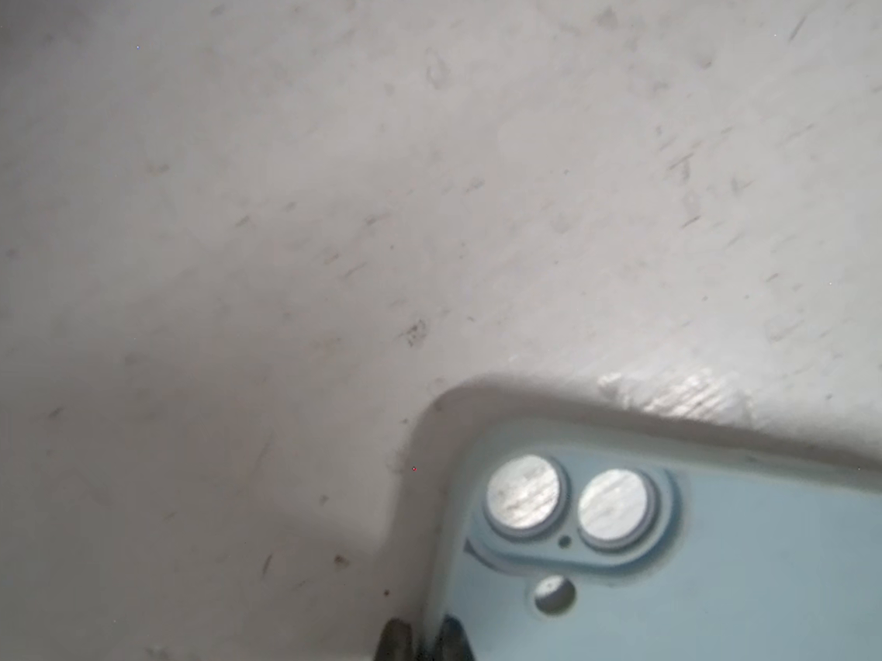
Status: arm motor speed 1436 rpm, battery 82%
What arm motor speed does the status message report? The arm motor speed is 1436 rpm.
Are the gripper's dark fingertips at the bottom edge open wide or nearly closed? The gripper is nearly closed, with its fingertips close together.
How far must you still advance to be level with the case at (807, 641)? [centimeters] about 0.6 cm
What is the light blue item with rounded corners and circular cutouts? It is a phone case.
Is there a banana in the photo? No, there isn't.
